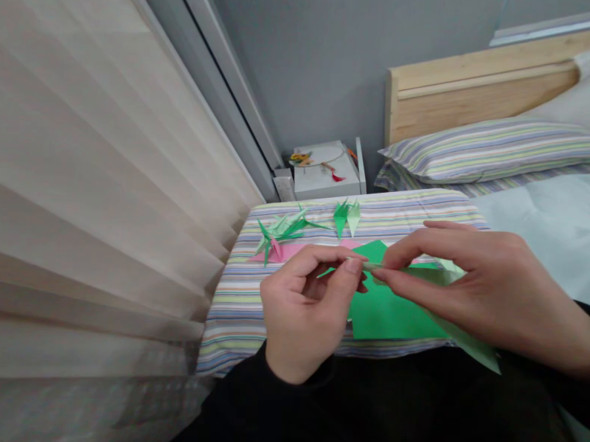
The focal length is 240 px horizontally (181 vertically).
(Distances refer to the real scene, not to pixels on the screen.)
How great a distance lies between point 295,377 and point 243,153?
862mm

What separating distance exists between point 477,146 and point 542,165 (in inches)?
9.08

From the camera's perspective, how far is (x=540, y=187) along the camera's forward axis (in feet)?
1.888

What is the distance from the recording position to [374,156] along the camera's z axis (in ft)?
4.720

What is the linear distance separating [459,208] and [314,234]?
12.05 inches

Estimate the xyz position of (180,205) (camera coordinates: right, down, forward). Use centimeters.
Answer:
(-18.4, -3.1, 42.0)

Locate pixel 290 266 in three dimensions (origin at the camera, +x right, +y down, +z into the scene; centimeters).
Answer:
(-0.2, 4.4, 16.8)

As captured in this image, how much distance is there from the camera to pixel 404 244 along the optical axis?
0.489 ft

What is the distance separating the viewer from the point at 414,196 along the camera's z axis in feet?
1.710

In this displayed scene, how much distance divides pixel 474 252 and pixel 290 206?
0.501 metres

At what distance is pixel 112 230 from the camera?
0.325m

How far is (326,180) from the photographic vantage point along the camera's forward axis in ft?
2.858

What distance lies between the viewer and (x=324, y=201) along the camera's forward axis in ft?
1.904

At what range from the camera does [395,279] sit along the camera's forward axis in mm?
150

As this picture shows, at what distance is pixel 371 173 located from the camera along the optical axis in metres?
1.485

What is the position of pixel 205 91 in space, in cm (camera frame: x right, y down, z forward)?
(-22.9, -45.4, 70.5)

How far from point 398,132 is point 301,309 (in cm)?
119.8
